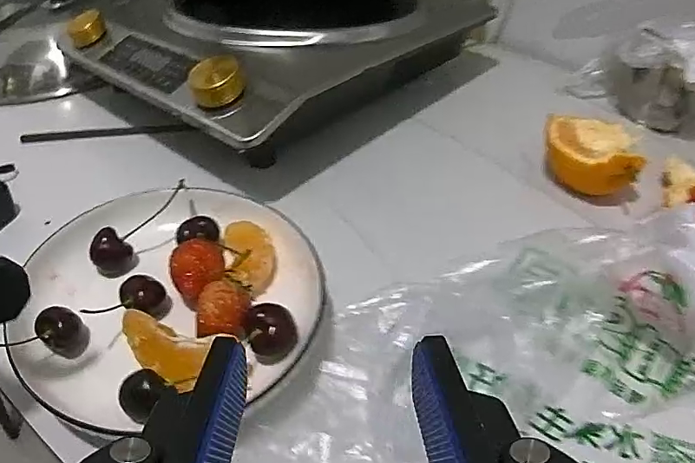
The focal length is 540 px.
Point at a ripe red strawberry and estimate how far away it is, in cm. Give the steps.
Location: (198, 263)
Edges: (175, 287), (216, 243)
Apparent size = √((216 − 175)² + (287 − 243)²) = 60 px
Actual size ≈ 3.5 cm
Distance = focal length × actual size / apparent size = 540 × 3.5 / 60 = 31.5 cm
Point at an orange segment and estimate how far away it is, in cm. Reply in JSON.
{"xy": [256, 258], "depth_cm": 31.5}
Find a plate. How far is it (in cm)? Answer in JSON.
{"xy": [77, 392], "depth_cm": 24.9}
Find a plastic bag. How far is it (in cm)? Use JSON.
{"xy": [641, 348], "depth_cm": 28.7}
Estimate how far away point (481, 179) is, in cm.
43.5
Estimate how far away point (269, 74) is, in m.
0.401
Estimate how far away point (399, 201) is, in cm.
40.7
